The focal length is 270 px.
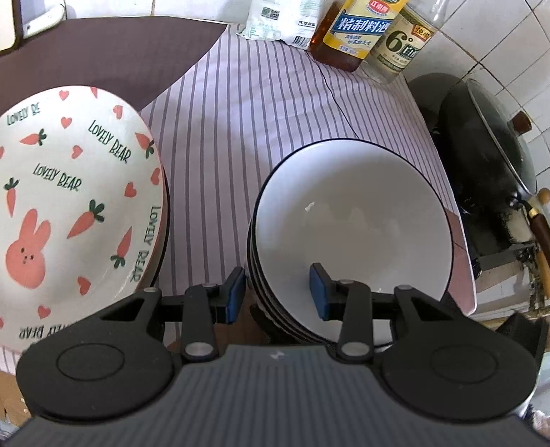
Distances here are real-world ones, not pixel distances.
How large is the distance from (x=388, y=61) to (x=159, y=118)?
1.101ft

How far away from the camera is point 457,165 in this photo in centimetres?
35.6

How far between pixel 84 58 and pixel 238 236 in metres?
0.271

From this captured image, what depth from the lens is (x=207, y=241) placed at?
188mm

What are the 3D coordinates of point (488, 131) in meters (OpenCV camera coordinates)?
(0.307, -0.131, 0.280)

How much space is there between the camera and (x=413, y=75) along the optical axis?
44.1 centimetres

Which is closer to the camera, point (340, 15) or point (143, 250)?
point (143, 250)

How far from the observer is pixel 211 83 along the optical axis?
25.1cm

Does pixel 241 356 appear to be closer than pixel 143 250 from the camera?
Yes

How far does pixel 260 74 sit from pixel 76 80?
20.7cm

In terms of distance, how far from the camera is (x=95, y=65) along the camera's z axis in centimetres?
20.6

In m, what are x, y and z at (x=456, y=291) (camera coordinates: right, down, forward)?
(0.216, 0.081, 0.261)

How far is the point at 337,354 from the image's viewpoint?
6.3 cm

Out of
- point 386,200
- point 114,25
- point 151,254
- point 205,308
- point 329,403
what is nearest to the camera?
point 329,403

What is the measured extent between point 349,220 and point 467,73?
0.573 meters

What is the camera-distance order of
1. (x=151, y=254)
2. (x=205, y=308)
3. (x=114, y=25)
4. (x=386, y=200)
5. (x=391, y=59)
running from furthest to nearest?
(x=391, y=59)
(x=114, y=25)
(x=386, y=200)
(x=151, y=254)
(x=205, y=308)

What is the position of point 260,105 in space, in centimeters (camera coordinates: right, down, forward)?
(-1.5, -12.0, 26.0)

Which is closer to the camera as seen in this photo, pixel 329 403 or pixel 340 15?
pixel 329 403

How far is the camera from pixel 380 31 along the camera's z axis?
280 millimetres

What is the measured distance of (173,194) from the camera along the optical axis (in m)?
0.193

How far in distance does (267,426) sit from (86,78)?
1.018ft

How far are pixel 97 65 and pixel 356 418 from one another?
33.8 centimetres

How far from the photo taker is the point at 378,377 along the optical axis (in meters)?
0.054
